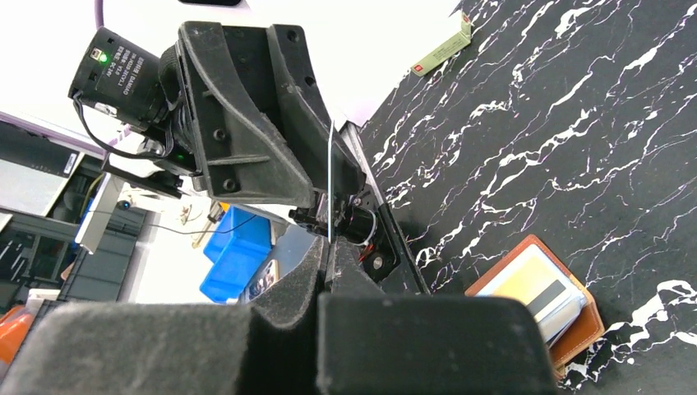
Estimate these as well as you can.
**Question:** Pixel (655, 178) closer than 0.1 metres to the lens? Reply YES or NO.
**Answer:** NO.

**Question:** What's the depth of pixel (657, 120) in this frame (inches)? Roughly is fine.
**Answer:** 13 inches.

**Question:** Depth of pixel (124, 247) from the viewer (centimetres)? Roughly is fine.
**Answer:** 279 centimetres.

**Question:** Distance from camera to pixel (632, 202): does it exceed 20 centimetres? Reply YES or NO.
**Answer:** YES.

